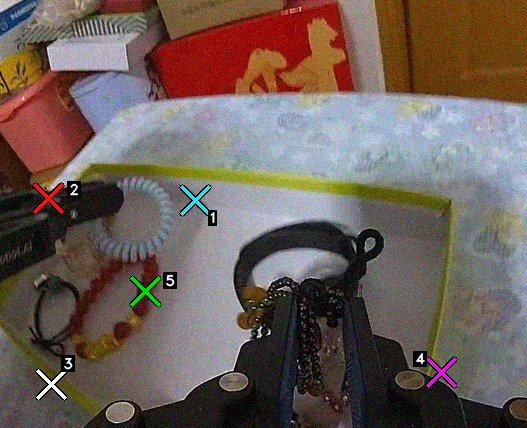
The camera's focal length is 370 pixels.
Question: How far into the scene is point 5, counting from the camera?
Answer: 210 millimeters

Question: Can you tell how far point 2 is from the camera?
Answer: 181 millimeters

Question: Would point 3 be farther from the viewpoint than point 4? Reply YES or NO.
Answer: YES

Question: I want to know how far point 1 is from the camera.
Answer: 253 millimeters

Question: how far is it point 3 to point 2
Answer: 117 millimeters

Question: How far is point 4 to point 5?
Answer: 165 millimeters

